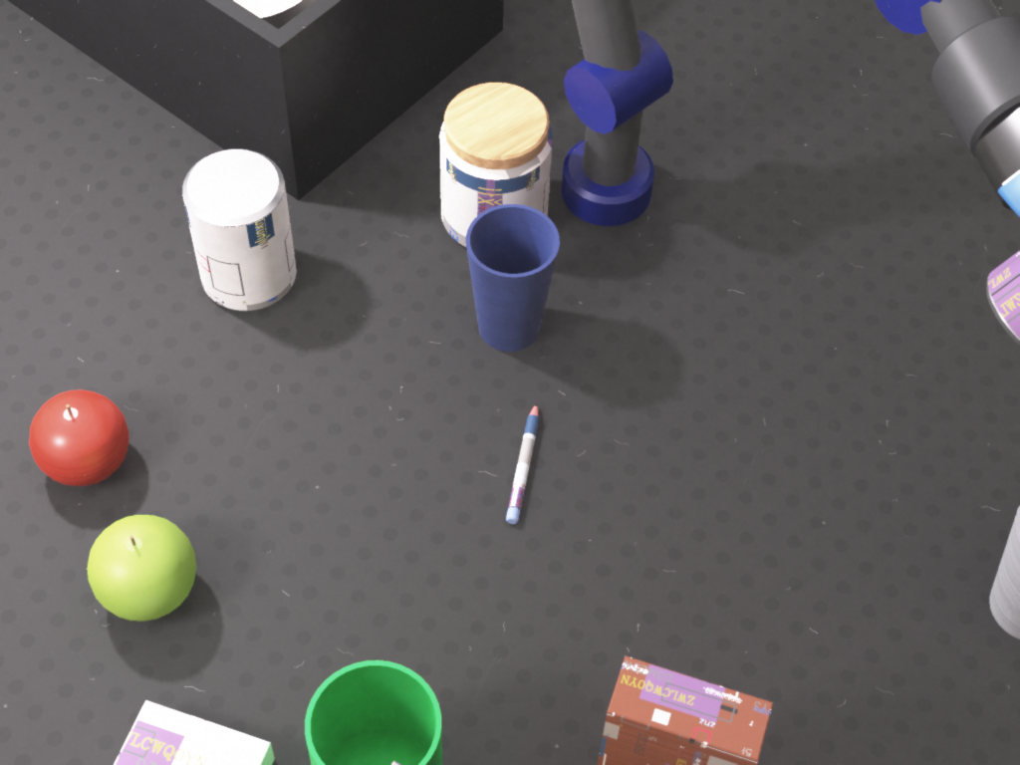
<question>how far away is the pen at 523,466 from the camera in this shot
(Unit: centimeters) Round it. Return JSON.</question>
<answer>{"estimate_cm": 117}</answer>
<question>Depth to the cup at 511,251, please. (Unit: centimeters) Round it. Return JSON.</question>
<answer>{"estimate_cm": 122}</answer>
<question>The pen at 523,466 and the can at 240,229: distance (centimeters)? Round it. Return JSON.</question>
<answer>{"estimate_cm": 27}</answer>
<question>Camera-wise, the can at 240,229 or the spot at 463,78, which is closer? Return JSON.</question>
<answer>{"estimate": "can at 240,229"}</answer>
